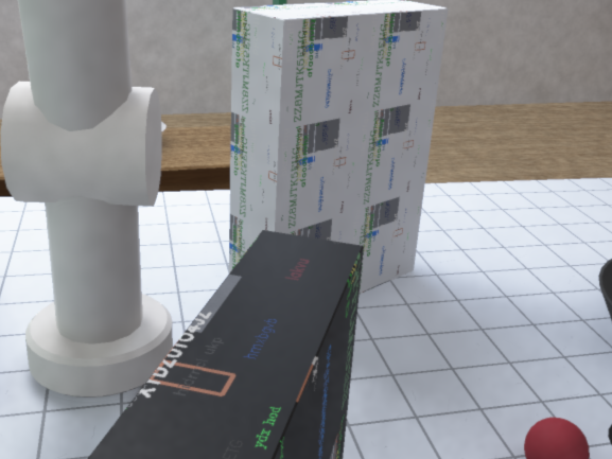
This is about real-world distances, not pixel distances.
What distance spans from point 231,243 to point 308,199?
87 mm

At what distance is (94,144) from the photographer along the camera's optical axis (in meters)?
0.480

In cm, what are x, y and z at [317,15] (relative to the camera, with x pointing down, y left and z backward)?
(-16.7, -0.9, -55.9)

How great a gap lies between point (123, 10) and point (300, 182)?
0.204m

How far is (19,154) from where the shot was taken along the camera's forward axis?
479 millimetres

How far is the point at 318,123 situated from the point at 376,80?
72 millimetres

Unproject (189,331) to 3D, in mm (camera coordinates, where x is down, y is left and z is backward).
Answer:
(43, 49, -304)

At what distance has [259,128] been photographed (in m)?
0.582

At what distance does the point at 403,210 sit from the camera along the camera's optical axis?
717mm

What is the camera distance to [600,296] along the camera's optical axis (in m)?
0.740

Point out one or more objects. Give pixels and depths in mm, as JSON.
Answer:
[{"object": "ball", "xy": [556, 447], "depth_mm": 471}, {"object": "box", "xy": [334, 125], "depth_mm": 606}]

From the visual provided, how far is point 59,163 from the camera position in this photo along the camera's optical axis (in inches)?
18.96

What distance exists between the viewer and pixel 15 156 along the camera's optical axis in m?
0.479

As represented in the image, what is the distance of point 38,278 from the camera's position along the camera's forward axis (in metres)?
0.710
